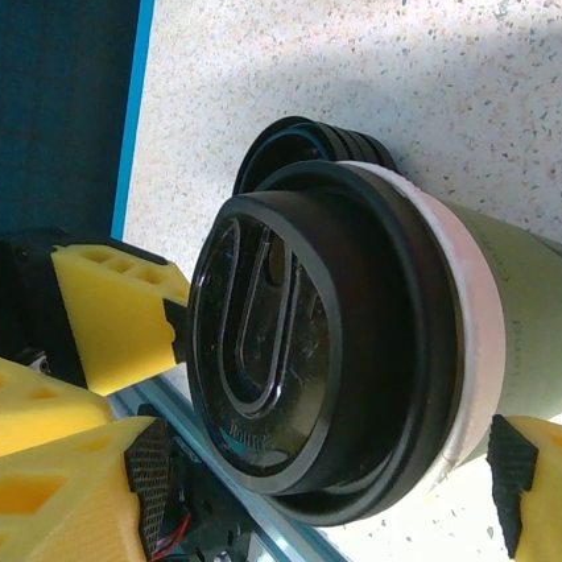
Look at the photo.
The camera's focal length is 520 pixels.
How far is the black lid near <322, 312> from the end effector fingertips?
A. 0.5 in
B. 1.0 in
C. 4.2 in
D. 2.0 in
B

